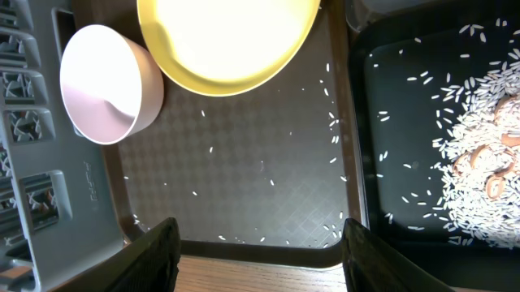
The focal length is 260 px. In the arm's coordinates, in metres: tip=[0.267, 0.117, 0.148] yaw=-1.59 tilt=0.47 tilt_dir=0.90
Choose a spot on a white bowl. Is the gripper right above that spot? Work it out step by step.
White bowl: at (110, 77)
Spot straight below the gripper: (323, 160)
Gap right in the image ≈ -0.254 m
Gap up in the image ≈ 0.082 m
Image right, in the arm's axes = (cos(yaw), sin(yaw)) = (cos(-1.59), sin(-1.59)) = (-0.019, -1.000)
Image up, in the arm's axes = (-sin(yaw), cos(yaw)) = (1.000, -0.019)
Move = gap right × image right + gap up × image up = -0.254 × (-0.019, -1.000) + 0.082 × (1.000, -0.019) = (0.087, 0.252) m
New position = tip + move = (0.267, 0.117) + (0.087, 0.252) = (0.354, 0.369) m
Distance to move = √(0.087² + 0.252²) = 0.267 m
Lined up (within 0.02 m)? 0.267 ≥ 0.02, so no
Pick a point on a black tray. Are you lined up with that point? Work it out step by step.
Black tray: at (481, 267)
Spot straight below the gripper: (323, 160)
Gap right in the image ≈ 0.121 m
Gap up in the image ≈ -0.070 m
Image right, in the arm's axes = (cos(yaw), sin(yaw)) = (cos(-1.59), sin(-1.59)) = (-0.019, -1.000)
Image up, in the arm's axes = (-sin(yaw), cos(yaw)) = (1.000, -0.019)
Move = gap right × image right + gap up × image up = 0.121 × (-0.019, -1.000) + (-0.070) × (1.000, -0.019) = (-0.072, -0.120) m
New position = tip + move = (0.267, 0.117) + (-0.072, -0.120) = (0.195, -0.003) m
Distance to move = √((-0.072)² + (-0.120)²) = 0.140 m
Lined up (within 0.02 m)? 0.140 ≥ 0.02, so no
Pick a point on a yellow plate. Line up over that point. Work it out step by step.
Yellow plate: at (223, 43)
Spot straight below the gripper: (323, 160)
Gap right in the image ≈ -0.099 m
Gap up in the image ≈ 0.108 m
Image right, in the arm's axes = (cos(yaw), sin(yaw)) = (cos(-1.59), sin(-1.59)) = (-0.019, -1.000)
Image up, in the arm's axes = (-sin(yaw), cos(yaw)) = (1.000, -0.019)
Move = gap right × image right + gap up × image up = -0.099 × (-0.019, -1.000) + 0.108 × (1.000, -0.019) = (0.110, 0.097) m
New position = tip + move = (0.267, 0.117) + (0.110, 0.097) = (0.377, 0.214) m
Distance to move = √(0.110² + 0.097²) = 0.147 m
Lined up already (within 0.02 m)? 0.147 ≥ 0.02, so no
